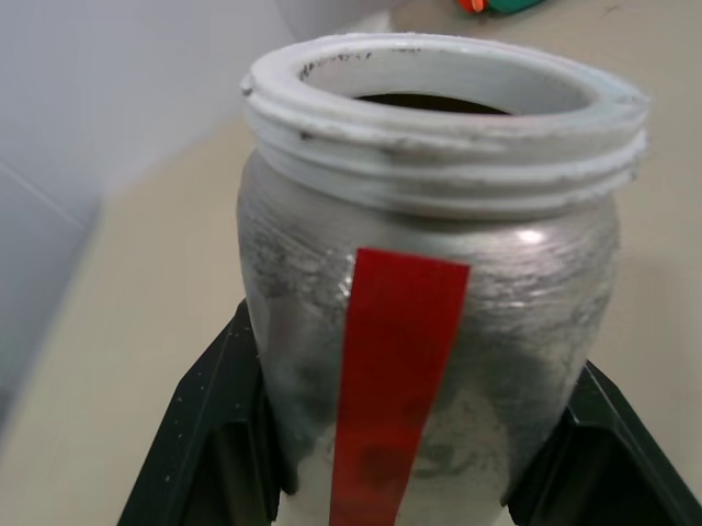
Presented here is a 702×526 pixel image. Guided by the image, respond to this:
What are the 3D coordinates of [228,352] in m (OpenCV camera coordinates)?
(-0.019, 0.014, 0.066)

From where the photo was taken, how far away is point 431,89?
71 mm

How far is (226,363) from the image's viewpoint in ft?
0.212

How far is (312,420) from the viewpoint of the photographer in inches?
2.26

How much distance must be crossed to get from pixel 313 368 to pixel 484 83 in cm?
5.2

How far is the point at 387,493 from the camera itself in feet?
0.198

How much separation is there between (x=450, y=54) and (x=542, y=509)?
73mm

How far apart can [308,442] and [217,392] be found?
0.014 m

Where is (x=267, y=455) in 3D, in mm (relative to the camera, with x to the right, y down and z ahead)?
(-13, 28, 64)

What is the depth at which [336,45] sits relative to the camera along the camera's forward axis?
2.59 inches

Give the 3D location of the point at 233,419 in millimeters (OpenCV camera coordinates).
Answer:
(-16, 21, 57)

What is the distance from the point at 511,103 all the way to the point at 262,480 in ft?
0.229

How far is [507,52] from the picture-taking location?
67 millimetres

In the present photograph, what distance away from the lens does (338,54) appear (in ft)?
0.214

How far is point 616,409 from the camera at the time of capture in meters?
0.062

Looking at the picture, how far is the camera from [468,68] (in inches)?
2.72

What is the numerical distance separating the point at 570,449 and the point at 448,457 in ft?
0.060

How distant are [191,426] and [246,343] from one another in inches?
0.58
